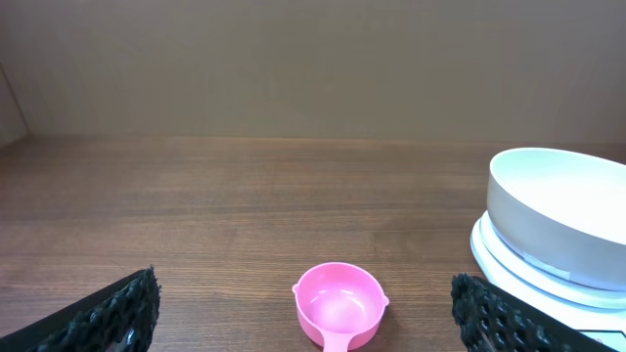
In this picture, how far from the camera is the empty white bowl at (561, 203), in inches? 13.9
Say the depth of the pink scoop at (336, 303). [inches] 11.3
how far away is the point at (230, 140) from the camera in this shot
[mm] 603
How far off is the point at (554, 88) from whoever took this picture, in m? 0.582
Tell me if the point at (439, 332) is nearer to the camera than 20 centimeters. no
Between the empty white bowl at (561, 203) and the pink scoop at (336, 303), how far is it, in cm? 27.9
